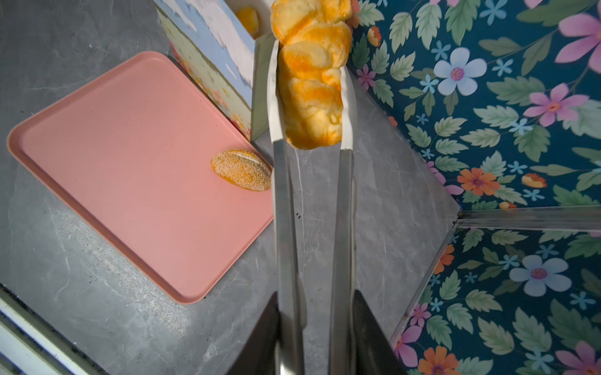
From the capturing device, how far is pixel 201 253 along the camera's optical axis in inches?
15.02

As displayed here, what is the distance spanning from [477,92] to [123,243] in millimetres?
689

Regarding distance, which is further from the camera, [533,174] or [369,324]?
[533,174]

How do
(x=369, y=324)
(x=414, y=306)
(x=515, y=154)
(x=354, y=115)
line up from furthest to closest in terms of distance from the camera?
(x=414, y=306) > (x=515, y=154) > (x=354, y=115) > (x=369, y=324)

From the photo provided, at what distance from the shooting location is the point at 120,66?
38.2 cm

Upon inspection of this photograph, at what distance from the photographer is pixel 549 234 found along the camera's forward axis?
450 millimetres

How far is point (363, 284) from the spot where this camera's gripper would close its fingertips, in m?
0.43

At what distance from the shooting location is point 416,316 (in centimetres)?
54.3

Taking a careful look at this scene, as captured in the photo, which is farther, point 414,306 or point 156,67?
point 414,306

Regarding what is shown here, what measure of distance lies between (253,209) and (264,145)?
131mm

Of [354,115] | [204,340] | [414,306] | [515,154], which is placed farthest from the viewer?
[414,306]

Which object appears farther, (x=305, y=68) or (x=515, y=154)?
(x=515, y=154)

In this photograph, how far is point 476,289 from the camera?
1.576 feet

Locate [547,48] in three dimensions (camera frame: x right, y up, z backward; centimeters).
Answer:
(34.7, 18.7, -31.4)

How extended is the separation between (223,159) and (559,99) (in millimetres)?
566

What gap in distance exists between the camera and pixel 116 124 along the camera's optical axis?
1.223 ft

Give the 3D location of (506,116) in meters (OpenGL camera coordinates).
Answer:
(0.366, 0.117, -0.404)

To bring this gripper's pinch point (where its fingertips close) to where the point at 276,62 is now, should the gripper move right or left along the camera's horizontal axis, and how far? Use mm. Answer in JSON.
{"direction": "left", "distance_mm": 22}

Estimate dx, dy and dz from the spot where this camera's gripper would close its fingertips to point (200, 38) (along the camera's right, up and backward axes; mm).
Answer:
(-150, 227, -183)

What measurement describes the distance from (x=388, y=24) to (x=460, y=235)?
22.21 inches

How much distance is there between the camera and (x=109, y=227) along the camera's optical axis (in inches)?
13.69

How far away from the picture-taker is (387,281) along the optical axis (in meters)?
0.49

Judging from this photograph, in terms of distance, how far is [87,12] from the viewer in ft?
1.28

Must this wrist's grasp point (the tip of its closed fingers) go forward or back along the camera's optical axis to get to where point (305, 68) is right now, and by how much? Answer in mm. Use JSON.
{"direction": "forward", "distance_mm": 30}

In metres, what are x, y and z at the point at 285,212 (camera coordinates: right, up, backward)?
(-0.011, -0.011, -0.082)

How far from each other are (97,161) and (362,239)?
1.711 ft

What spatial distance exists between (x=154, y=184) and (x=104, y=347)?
0.798 ft
